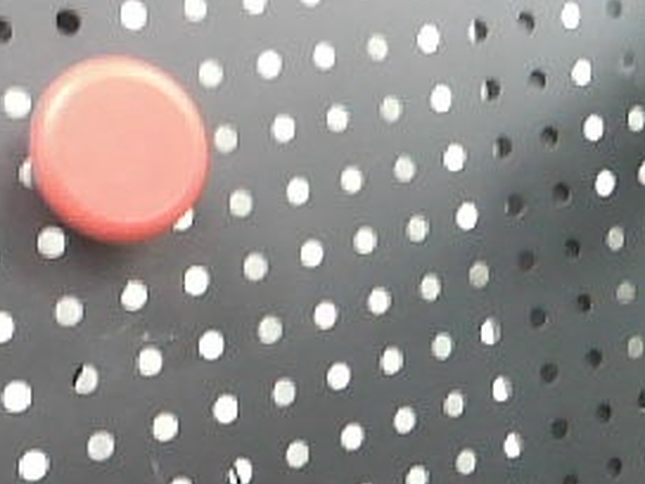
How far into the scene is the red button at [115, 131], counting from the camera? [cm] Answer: 25.2 centimetres
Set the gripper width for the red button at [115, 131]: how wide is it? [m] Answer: 0.038 metres
